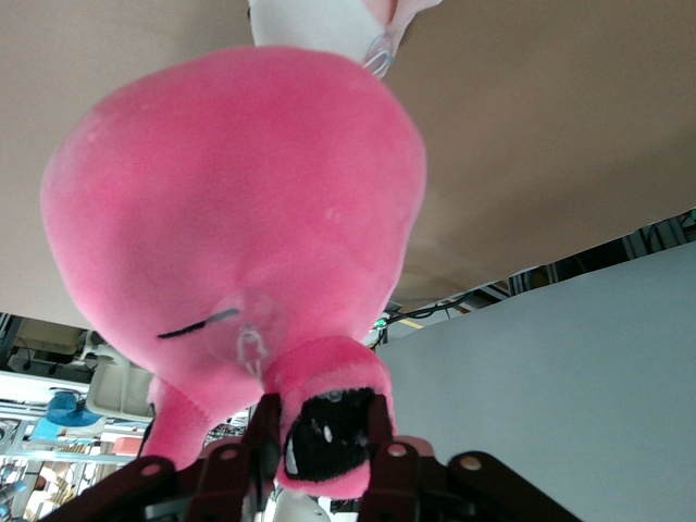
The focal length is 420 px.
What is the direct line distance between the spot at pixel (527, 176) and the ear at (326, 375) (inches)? About 21.7 inches.
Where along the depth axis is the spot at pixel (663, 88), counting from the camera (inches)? About 18.5 inches.
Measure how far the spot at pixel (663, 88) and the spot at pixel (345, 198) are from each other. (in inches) About 19.9 inches.
